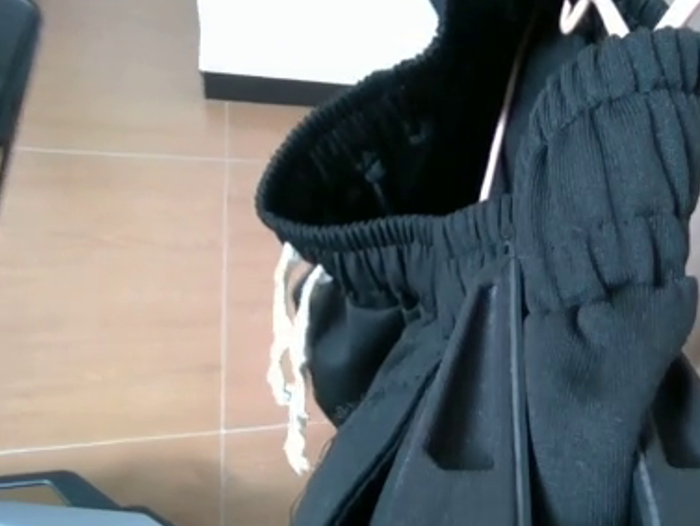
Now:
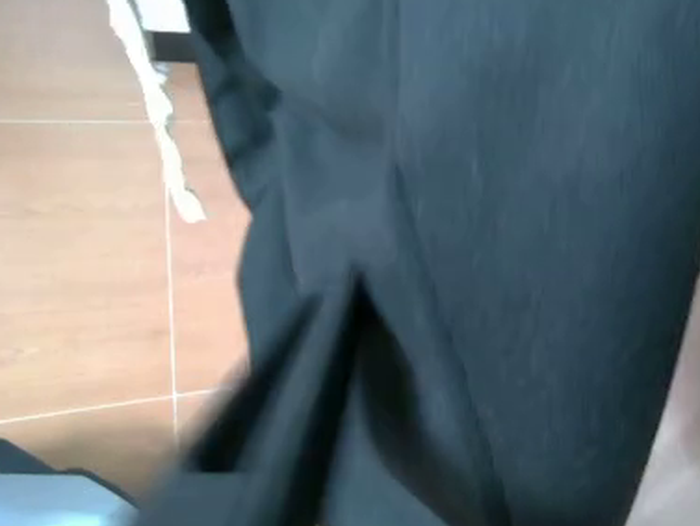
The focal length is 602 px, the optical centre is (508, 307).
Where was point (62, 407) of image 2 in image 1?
[119, 437]
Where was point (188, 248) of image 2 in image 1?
[242, 286]
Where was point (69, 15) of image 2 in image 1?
[145, 52]
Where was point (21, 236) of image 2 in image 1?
[90, 266]
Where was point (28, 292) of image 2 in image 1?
[94, 321]
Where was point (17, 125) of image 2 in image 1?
[92, 157]
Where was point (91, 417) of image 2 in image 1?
[146, 447]
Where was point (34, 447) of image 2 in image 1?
[91, 474]
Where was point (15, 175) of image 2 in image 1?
[88, 206]
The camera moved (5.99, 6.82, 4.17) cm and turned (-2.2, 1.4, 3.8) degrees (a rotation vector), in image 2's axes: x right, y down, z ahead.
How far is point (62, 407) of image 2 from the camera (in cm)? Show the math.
Match in image 1: (119, 437)
Lens distortion: too large to triangulate
Depth ≈ 105.3 cm
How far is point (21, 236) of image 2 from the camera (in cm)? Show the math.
Match in image 1: (90, 266)
Lens distortion: too large to triangulate
Depth ≈ 121.6 cm
